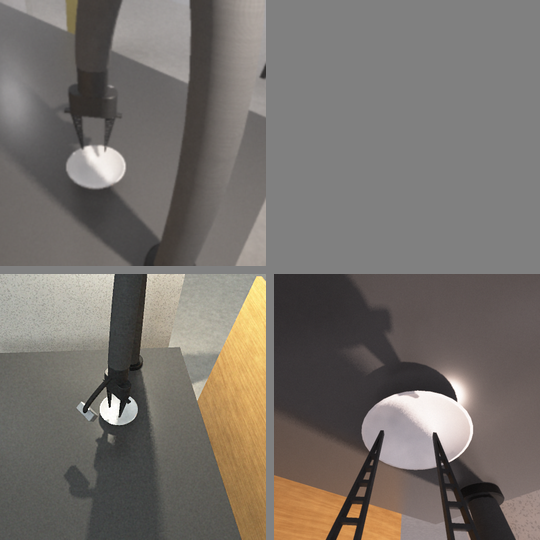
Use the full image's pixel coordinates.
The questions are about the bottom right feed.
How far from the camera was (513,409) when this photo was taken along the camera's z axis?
0.164 meters

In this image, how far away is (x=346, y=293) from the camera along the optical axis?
105mm

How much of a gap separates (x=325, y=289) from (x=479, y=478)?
355 millimetres

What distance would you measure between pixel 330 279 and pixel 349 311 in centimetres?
2.3

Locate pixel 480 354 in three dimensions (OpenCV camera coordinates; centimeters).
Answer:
(7.4, -5.3, 12.8)

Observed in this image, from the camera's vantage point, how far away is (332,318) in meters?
0.114

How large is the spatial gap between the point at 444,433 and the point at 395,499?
251 mm

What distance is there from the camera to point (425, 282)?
0.100 metres

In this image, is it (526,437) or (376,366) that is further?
(526,437)

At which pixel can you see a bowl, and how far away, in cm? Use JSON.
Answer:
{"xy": [417, 429], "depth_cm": 18.1}

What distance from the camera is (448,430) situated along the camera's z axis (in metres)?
0.174

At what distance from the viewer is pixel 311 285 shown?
0.337 ft

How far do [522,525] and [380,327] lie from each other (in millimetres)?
633

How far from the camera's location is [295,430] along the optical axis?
0.194 meters

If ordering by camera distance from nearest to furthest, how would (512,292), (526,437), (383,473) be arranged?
(512,292) < (526,437) < (383,473)

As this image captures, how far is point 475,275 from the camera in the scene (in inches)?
3.83

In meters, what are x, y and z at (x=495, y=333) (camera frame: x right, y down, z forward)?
(0.082, -0.068, 0.118)

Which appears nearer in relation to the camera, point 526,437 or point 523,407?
point 523,407
